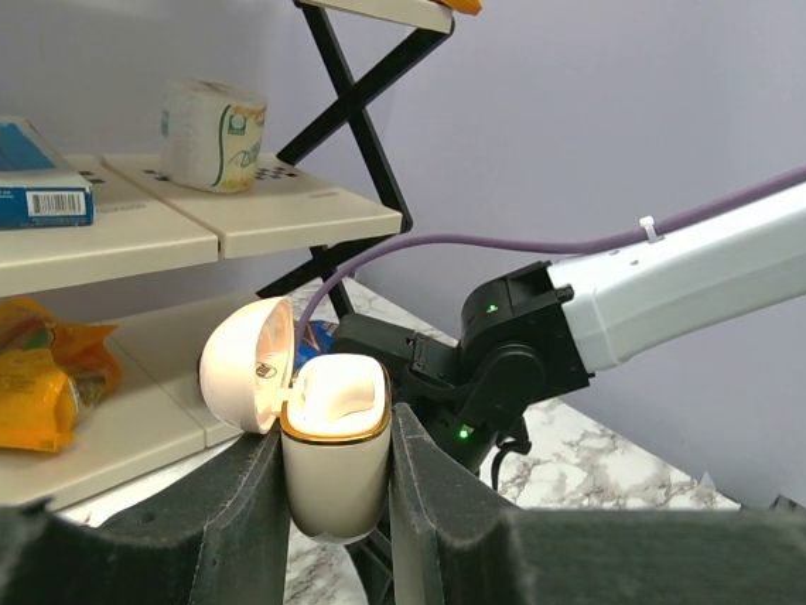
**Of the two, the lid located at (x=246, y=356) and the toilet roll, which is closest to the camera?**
The lid

